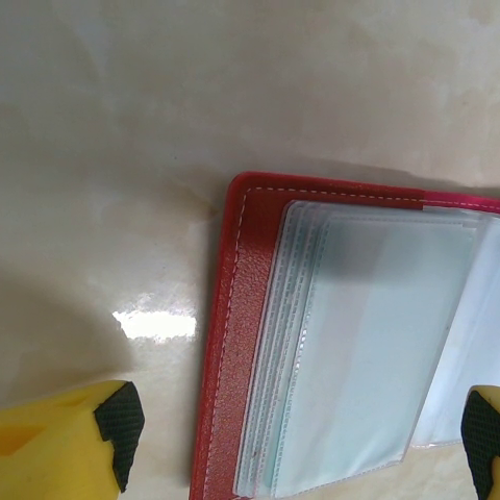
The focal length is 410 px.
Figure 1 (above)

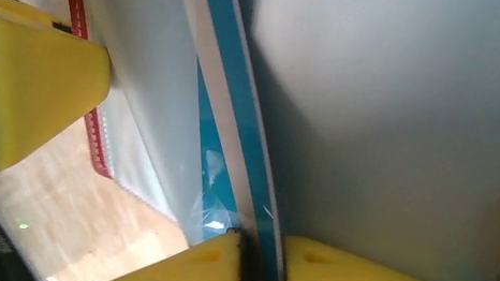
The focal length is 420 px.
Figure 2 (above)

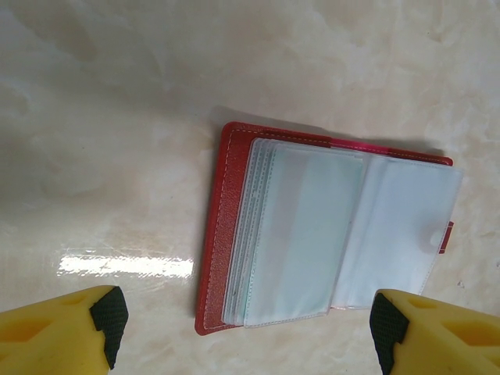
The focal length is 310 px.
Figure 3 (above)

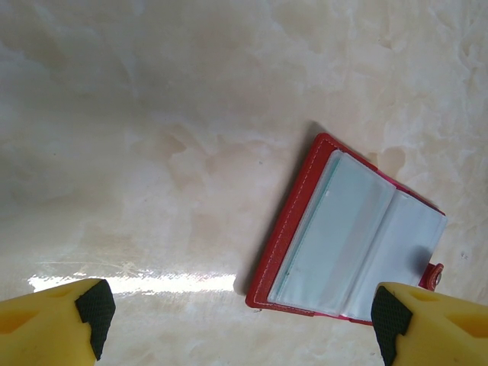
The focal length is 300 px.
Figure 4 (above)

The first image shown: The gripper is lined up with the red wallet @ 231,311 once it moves 17 millimetres left and 15 millimetres up.
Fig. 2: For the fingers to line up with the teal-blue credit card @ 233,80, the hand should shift 6 millimetres left.
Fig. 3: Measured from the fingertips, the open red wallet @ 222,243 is 51 millimetres away.
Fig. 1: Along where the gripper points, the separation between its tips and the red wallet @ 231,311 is 15 millimetres.
